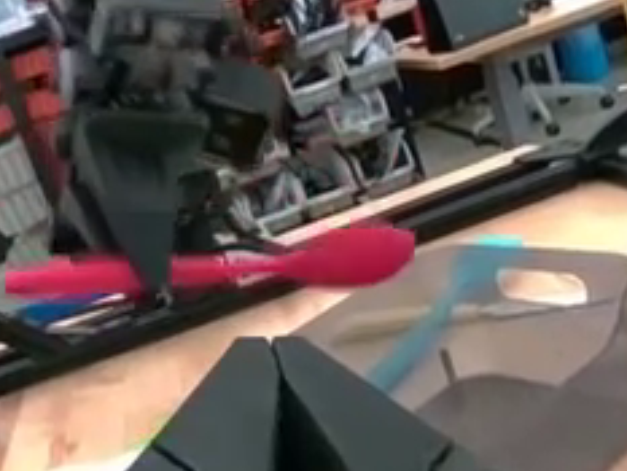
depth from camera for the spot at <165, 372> 69.3 centimeters
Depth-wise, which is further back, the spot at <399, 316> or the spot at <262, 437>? the spot at <399, 316>
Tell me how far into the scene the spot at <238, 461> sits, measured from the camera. 7.2 centimeters
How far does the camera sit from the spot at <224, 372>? 9.4 centimeters
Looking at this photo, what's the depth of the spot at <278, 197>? 257.7 centimeters
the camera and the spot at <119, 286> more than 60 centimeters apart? no
